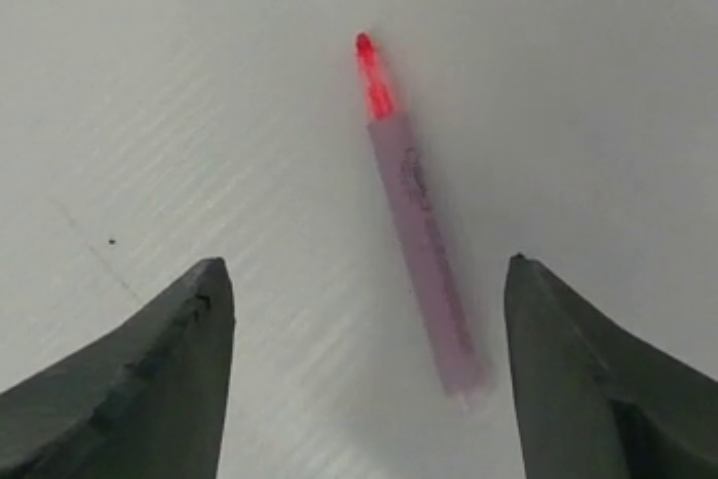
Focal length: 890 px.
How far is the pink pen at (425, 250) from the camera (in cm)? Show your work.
Actual size ~ 10.4 cm
Endpoints: (359, 36), (472, 402)
Apparent size = sqrt((472 - 359)**2 + (402 - 36)**2) = 383 px
Depth = focal length * actual size / apparent size = 890 * 10.4 / 383 = 24.2 cm
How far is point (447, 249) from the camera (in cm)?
24.1
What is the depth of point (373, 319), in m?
0.243
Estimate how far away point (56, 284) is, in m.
0.256
